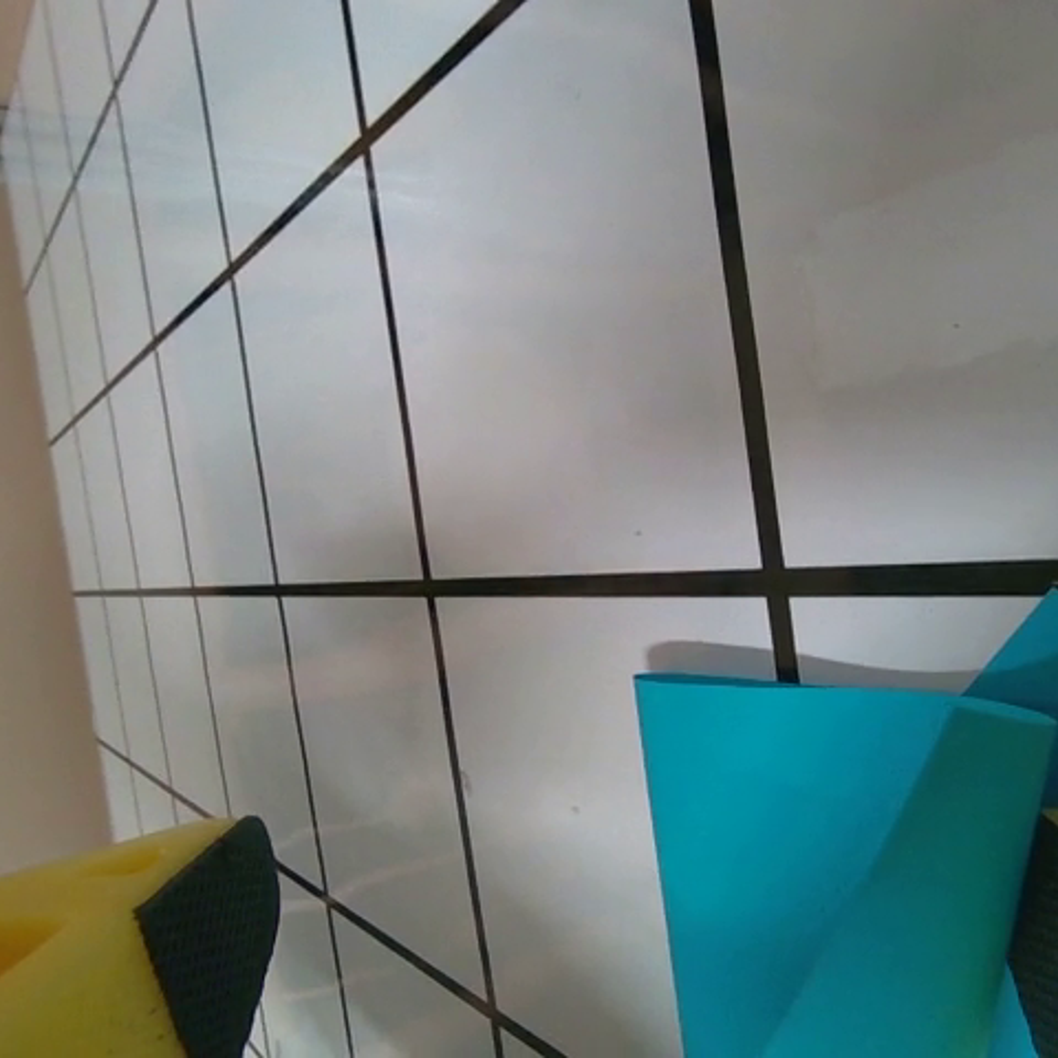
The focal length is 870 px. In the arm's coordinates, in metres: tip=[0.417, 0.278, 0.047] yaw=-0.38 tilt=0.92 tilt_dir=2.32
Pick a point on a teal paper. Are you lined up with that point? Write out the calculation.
Teal paper: pixel (845, 827)
Where the gripper would land if lowered vertically: (821, 780)
Offset right in the picture ≈ 0.004 m
Offset up in the picture ≈ -0.005 m
Picture right, in the arm's axes = (cos(yaw), sin(yaw)) = (cos(-0.38), sin(-0.38)) = (0.929, -0.371)
Picture up, in the arm's axes = (-sin(yaw), cos(yaw)) = (0.371, 0.929)
Move = offset right × picture right + offset up × picture up = 0.004 × (0.929, -0.371) + (-0.005) × (0.371, 0.929) = (0.002, -0.006) m
Target = tip + move = (0.417, 0.278) + (0.002, -0.006) = (0.419, 0.272) m
Length of the move = √(0.002² + (-0.006)²) = 0.006 m
Lined up (within 0.02 m)? 0.006 < 0.02, so yes
